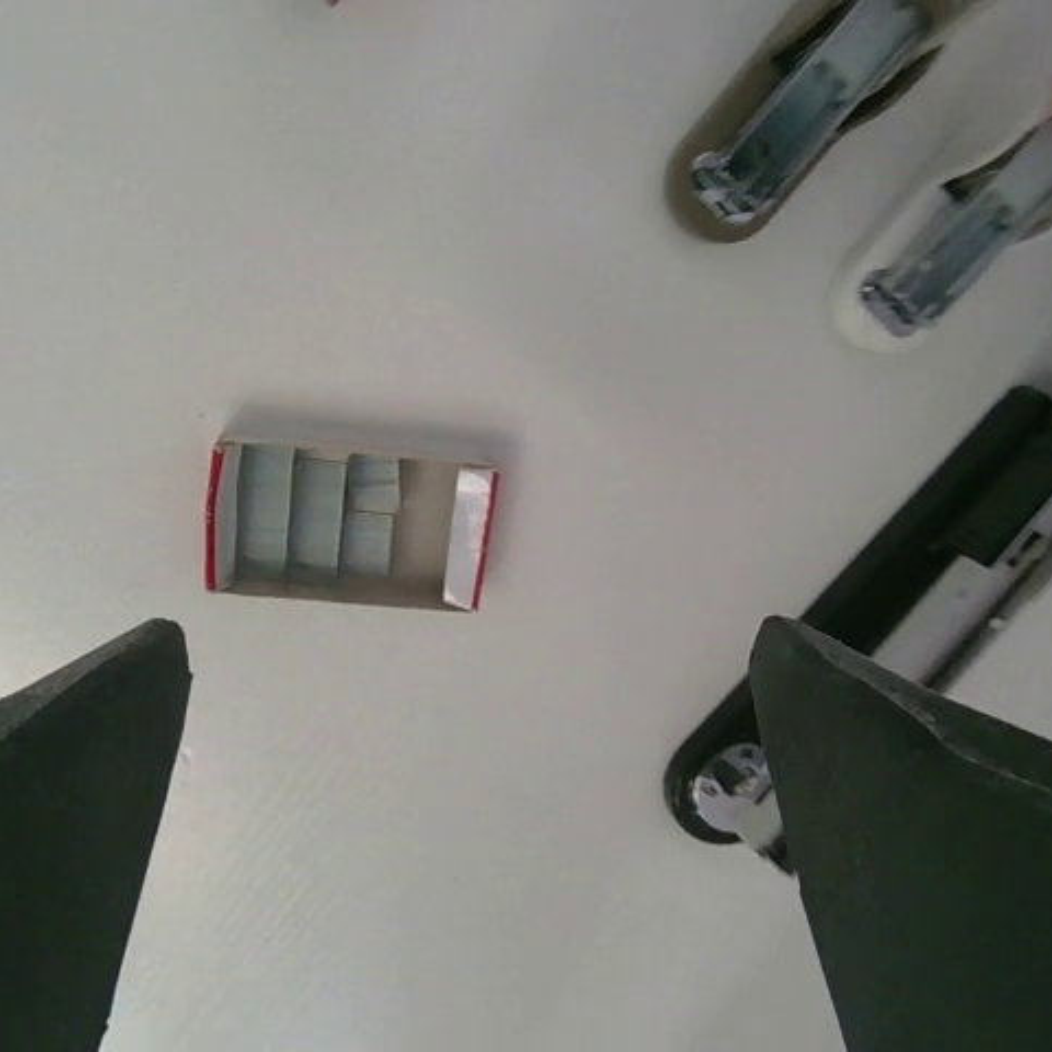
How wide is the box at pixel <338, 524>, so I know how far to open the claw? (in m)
0.038m
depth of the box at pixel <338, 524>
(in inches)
9.1in
